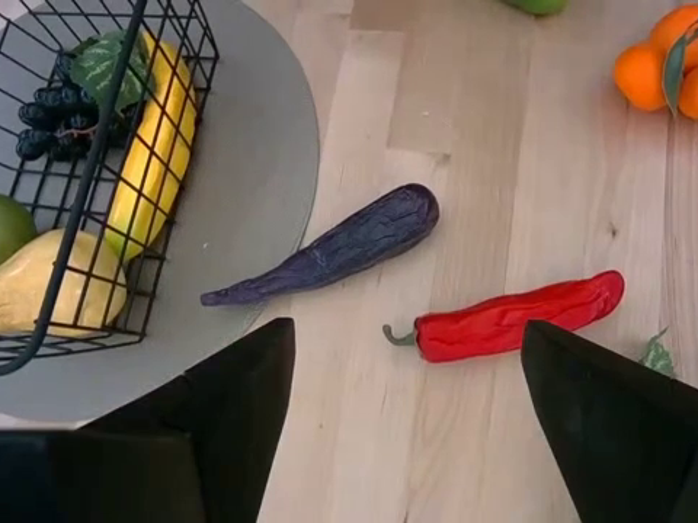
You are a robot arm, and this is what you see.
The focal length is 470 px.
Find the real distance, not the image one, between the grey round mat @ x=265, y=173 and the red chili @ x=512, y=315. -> approx. 20.9 centimeters
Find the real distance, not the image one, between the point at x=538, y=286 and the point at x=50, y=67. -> approx. 45.9 centimeters
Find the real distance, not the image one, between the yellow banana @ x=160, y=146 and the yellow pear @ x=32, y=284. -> approx. 12.7 centimeters
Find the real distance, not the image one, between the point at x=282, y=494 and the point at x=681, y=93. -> approx. 35.9 centimeters
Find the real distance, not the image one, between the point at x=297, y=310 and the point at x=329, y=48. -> approx. 21.1 centimeters
